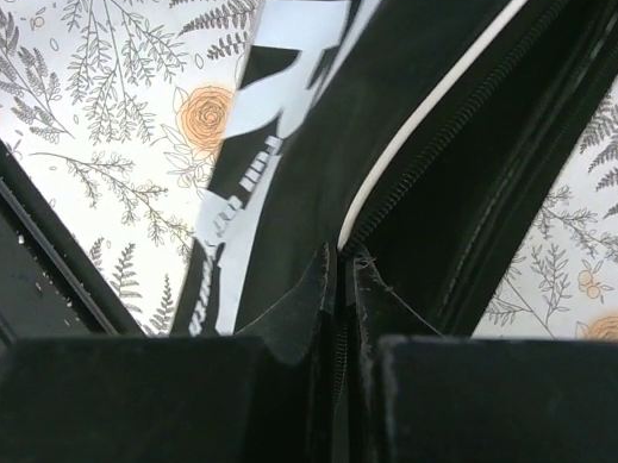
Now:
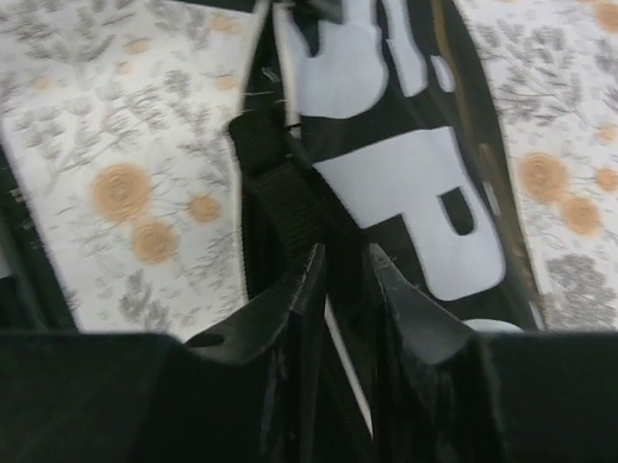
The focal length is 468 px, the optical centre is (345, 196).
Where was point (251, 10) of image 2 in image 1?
moved
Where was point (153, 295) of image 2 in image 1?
out of view
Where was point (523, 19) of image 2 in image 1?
out of view
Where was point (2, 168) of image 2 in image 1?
out of view
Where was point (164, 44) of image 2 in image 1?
out of view
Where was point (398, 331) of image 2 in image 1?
on the gripper
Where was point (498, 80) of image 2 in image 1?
out of view
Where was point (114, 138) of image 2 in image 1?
out of view
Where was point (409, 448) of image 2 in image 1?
on the gripper
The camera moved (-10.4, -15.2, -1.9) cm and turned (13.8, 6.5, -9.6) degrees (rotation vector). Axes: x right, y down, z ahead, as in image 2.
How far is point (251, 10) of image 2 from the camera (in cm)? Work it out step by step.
Same point in image 1: it moved, so can't triangulate
Depth ≈ 17.1 cm
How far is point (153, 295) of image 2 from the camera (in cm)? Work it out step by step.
Same point in image 1: out of view, so can't triangulate
Depth ≈ 30.1 cm
